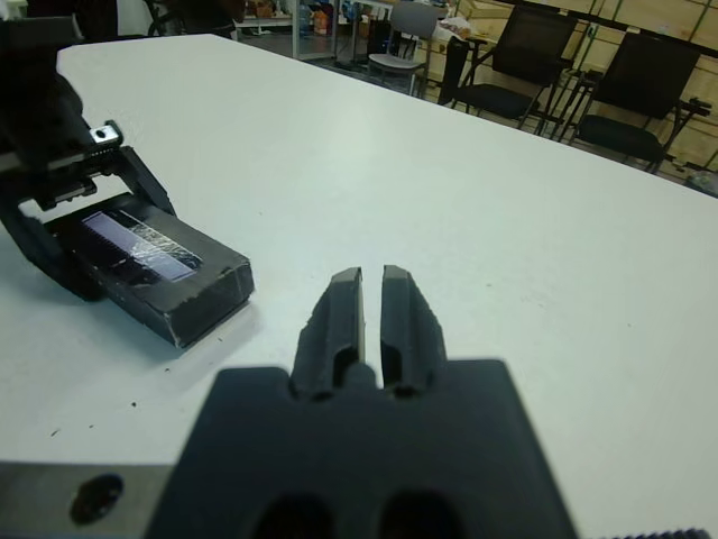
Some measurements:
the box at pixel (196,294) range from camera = 17 centimeters.
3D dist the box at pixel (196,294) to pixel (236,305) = 3 centimeters.
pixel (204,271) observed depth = 18 centimeters.
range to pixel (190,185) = 30 centimeters.
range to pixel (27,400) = 15 centimeters.
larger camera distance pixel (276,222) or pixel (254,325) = Pixel (276,222).
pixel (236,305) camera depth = 20 centimeters.
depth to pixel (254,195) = 30 centimeters.
